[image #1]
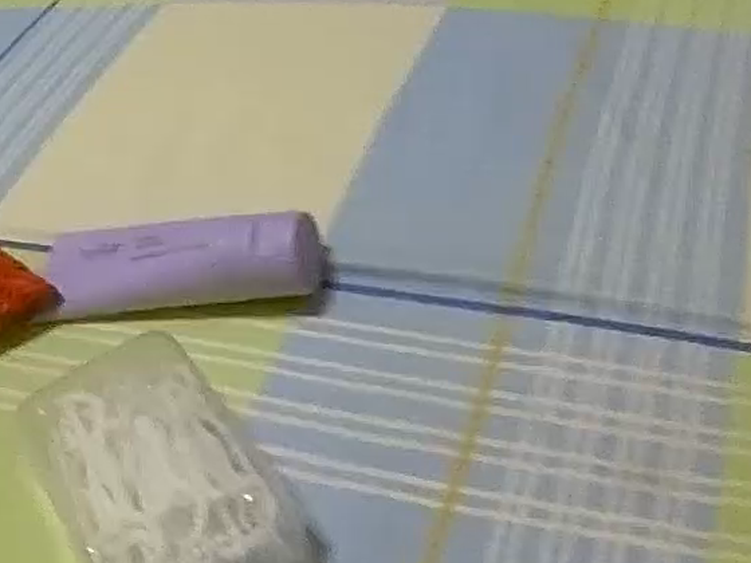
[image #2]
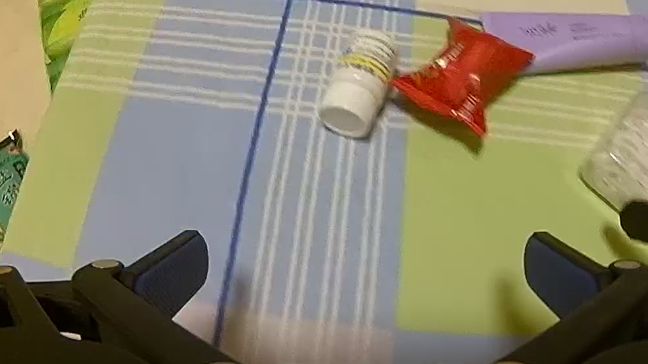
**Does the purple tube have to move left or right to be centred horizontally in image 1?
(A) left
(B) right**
(B)

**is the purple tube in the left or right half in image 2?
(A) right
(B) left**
(A)

